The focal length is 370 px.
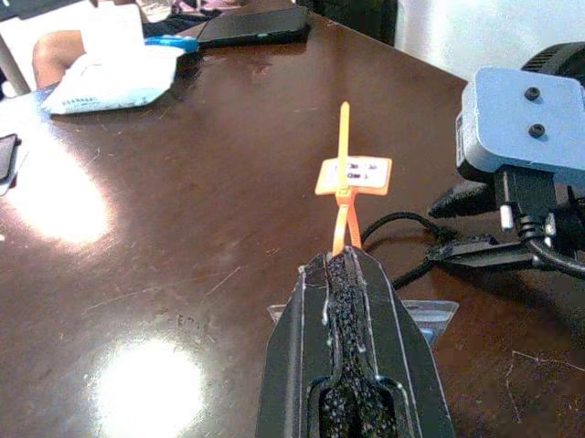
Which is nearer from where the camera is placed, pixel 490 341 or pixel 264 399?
pixel 264 399

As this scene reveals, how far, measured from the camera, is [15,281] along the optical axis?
0.297 m

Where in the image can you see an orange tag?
(351,172)

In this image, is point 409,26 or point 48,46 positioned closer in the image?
point 48,46

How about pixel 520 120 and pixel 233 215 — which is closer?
pixel 520 120

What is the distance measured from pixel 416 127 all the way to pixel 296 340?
32.9 centimetres

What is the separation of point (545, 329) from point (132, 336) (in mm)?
266

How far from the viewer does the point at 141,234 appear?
1.035 ft

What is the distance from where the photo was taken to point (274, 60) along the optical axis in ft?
1.579

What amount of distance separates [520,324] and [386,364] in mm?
209

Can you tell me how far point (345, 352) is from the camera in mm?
69

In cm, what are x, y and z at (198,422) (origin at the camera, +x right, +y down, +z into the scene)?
(-5.7, 11.9, 21.7)

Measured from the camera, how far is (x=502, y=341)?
22.5 centimetres

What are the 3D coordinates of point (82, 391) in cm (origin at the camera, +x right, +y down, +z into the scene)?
(-13.6, 11.0, 23.6)

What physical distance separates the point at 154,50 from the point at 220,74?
0.086 metres

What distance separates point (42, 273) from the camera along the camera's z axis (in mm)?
300

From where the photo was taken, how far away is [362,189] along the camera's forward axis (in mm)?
117

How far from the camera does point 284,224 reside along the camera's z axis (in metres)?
0.304
